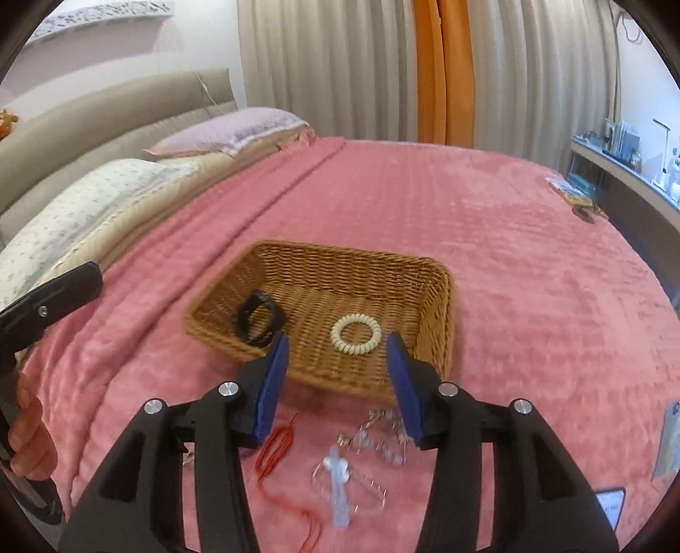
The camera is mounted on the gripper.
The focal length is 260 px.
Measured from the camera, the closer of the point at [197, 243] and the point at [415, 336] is the point at [415, 336].
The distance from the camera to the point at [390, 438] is 205 mm.
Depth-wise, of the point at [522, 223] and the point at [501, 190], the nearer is the point at [522, 223].
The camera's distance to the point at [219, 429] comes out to 63 mm.
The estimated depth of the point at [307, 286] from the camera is 373 mm.
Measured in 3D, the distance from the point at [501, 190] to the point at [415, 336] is 639 mm.
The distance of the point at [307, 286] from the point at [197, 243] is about 290 mm.
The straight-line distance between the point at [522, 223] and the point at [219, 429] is 647 mm.
